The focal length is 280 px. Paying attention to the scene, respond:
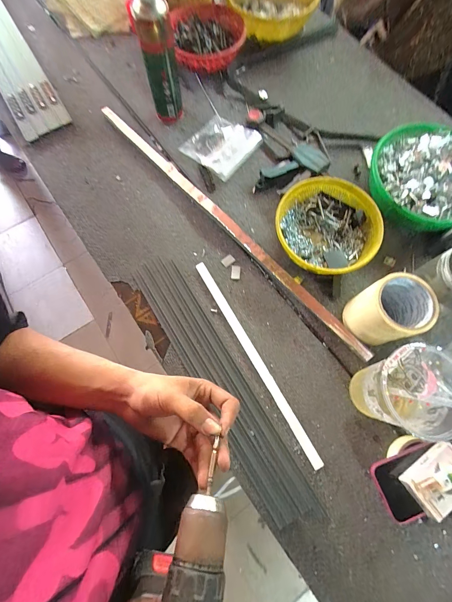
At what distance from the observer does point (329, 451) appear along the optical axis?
0.46 metres

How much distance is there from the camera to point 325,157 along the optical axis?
0.57m

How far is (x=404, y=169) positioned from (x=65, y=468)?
2.250 feet

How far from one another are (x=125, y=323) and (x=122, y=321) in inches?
0.71

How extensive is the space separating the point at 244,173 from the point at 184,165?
0.458 ft

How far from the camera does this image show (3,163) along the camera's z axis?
1.83 metres

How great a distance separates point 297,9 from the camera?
0.66 meters

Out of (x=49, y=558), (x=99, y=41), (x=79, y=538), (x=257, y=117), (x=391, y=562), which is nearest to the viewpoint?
(x=49, y=558)

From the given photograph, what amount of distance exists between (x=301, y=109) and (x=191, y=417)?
2.360ft

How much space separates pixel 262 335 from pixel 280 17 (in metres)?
0.77

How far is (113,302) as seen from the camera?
63.34 inches

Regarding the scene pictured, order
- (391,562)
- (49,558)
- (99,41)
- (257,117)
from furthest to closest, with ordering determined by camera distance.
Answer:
1. (99,41)
2. (257,117)
3. (391,562)
4. (49,558)

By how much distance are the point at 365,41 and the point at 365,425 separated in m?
1.10

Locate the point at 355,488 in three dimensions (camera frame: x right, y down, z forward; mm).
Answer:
(204, 296, 440)

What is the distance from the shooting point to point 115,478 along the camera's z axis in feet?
1.07

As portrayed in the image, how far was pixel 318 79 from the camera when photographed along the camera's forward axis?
66.1cm

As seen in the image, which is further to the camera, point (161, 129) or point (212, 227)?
point (161, 129)

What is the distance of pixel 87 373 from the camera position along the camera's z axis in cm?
34.9

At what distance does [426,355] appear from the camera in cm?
36.9

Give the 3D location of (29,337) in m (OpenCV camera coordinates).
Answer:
(-0.262, 0.049, 0.371)

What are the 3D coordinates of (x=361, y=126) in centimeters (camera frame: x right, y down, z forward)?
(32.3, -41.4, 66.3)

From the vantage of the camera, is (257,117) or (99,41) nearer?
(257,117)

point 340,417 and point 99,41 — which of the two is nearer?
point 340,417
